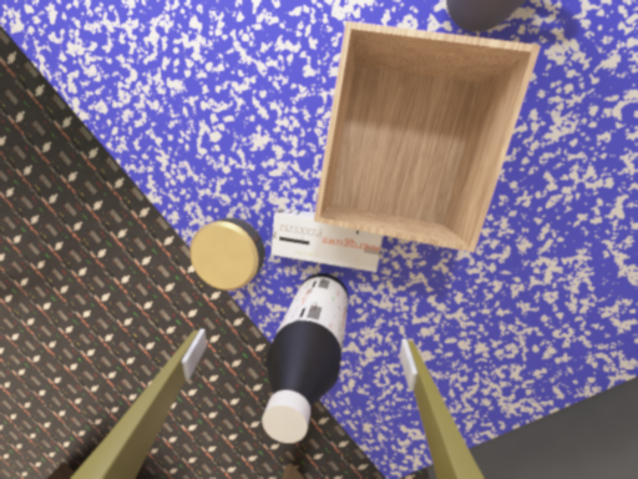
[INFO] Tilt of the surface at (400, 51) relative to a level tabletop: 90°
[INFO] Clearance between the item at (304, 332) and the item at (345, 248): 2.4 centimetres
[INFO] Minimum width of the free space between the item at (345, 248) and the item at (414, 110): 0.7 centimetres
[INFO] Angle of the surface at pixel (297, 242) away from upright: 90°
